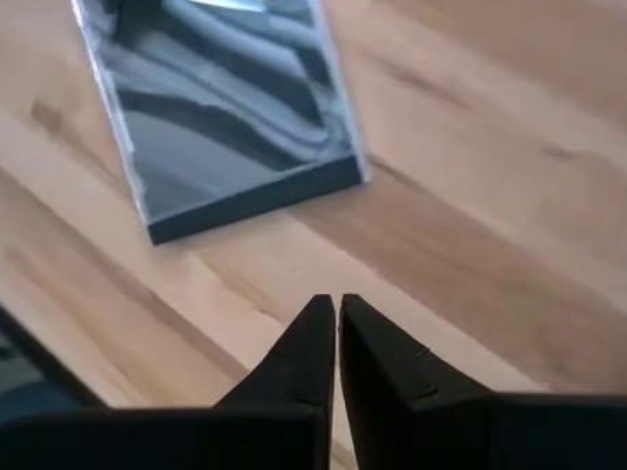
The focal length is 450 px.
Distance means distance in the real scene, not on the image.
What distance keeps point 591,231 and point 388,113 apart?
0.304ft

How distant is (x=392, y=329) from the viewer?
85mm

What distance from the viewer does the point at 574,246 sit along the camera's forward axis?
7.05 inches

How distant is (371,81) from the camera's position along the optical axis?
0.639ft

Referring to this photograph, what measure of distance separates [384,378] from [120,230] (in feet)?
0.76

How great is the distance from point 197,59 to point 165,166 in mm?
58

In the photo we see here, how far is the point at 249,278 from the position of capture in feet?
0.77

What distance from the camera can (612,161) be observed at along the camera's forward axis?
0.17 m

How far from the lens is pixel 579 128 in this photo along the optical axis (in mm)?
171

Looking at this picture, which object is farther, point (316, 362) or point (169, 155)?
point (169, 155)

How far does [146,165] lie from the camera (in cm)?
24.3

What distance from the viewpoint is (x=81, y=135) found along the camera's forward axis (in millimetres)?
257

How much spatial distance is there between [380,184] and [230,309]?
0.11m

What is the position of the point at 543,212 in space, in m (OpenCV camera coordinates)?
(0.091, -0.009, 0.181)

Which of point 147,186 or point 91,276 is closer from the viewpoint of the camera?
point 147,186

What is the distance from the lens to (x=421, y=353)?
74mm

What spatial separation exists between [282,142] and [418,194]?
6.8 cm

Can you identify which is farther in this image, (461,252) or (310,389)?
(461,252)

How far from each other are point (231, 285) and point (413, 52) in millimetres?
143

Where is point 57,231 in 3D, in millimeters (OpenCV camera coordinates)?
(-165, -2, 278)

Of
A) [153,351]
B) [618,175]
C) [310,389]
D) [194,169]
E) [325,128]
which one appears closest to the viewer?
[310,389]

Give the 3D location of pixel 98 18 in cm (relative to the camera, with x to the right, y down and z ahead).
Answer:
(-11.8, -11.9, 23.8)

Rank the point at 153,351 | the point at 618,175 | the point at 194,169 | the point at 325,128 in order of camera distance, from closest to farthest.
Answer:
the point at 618,175 → the point at 325,128 → the point at 194,169 → the point at 153,351
